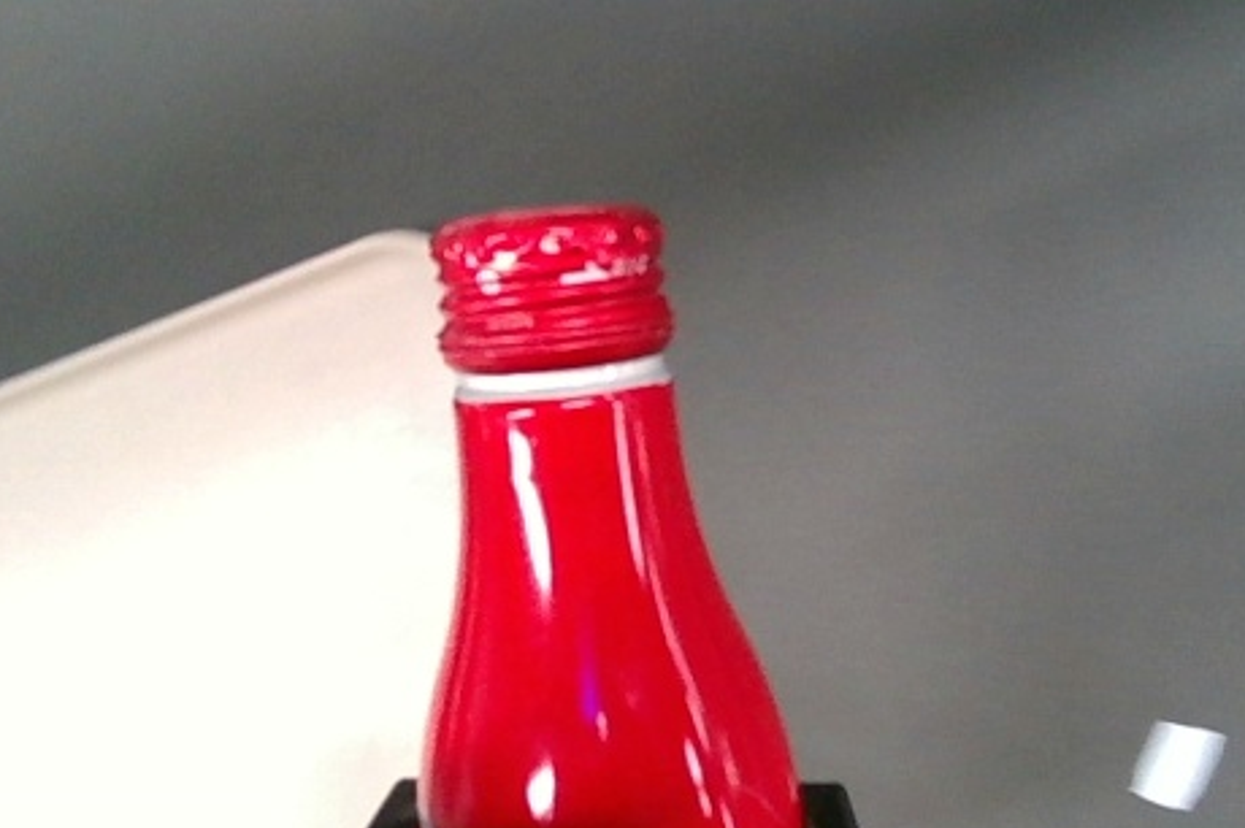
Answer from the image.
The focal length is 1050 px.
Tell me the distance from the viewpoint to the dark table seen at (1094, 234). Report lengths in inches. Tell me briefly.
About 12.7 inches from the camera.
Tell me the distance from the viewpoint to the pale tray. Report lengths in inches. Tell me briefly.
About 13.9 inches from the camera.
Tell me the distance from the viewpoint to the small white scrap. Report lengths in inches. Tell me briefly.
About 13.6 inches from the camera.
Tell me the distance from the viewpoint to the coke bottle. Report lengths in inches. Tell me briefly.
About 4.4 inches from the camera.
